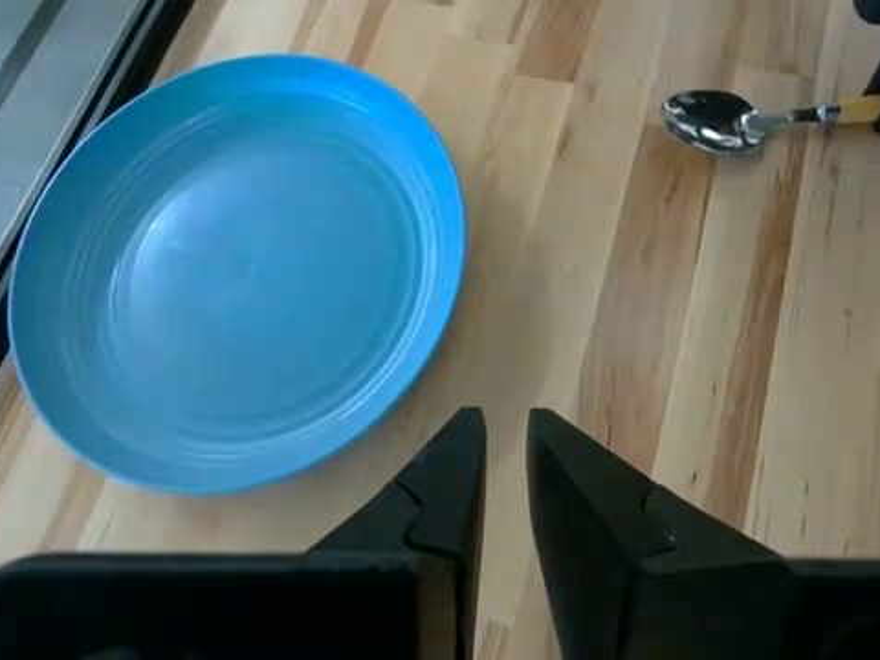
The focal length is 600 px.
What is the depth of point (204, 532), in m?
0.29
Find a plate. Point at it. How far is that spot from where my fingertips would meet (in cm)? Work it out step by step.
Where the fingertips would meet: at (516, 439), depth ~ 11.0 cm
Plate: at (239, 296), depth ~ 33.0 cm
Ahead = object depth - fingertip depth = 33.0 - 11.0 = 22.0 cm
Right of the fingertips ~ -13.4 cm
Down from the fingertips ~ -4.1 cm
Total distance = sqrt(ahead**2 + right**2 + down**2) = sqrt(22.0**2 + (-13.4)**2 + (-4.1)**2) = 26.1 cm
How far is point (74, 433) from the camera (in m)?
0.29
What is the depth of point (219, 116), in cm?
35.1
